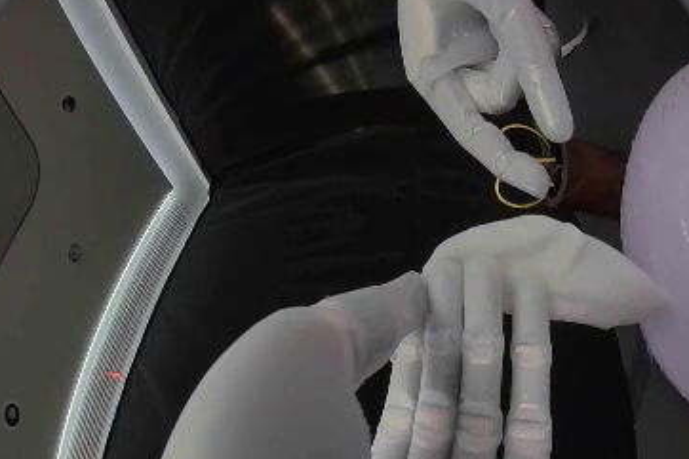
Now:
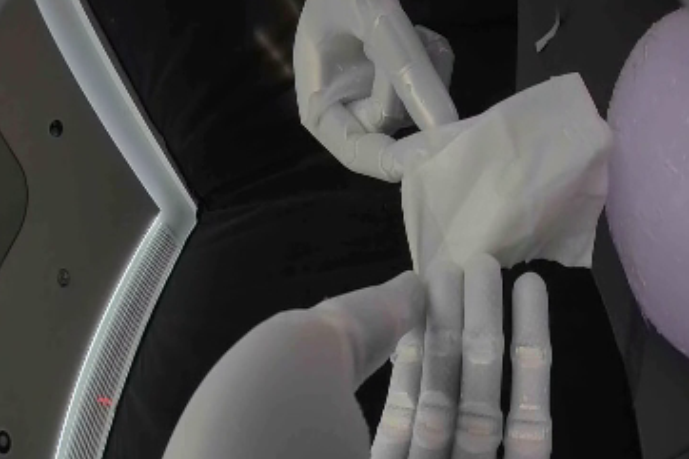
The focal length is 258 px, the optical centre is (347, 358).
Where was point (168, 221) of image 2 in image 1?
[180, 198]
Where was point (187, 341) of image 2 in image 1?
[197, 320]
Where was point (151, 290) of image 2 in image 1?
[162, 266]
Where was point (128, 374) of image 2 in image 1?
[137, 348]
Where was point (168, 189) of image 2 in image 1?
[181, 166]
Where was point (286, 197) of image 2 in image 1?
[300, 180]
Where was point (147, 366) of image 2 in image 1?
[156, 342]
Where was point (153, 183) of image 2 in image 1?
[166, 160]
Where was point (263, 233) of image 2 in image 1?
[276, 215]
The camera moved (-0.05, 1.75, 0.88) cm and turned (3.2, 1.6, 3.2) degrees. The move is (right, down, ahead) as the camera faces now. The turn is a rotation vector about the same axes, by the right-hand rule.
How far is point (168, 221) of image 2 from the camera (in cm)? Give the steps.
Same point in image 1: (180, 198)
Lens distortion: too large to triangulate
Depth ≈ 125.3 cm
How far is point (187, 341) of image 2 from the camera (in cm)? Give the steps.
Same point in image 1: (197, 320)
Lens distortion: too large to triangulate
Depth ≈ 100.6 cm
